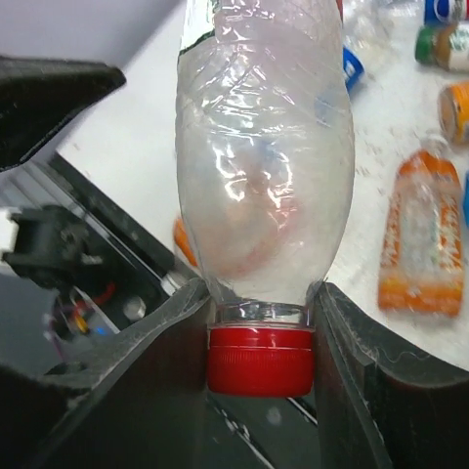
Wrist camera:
Input: Quick one: the red cap at (261,362) narrower than 3 cm?
Output: yep
Input: Considering only the vertical axis of the image, is the red cap at (261,362) down or up from the bottle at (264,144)?
Output: down
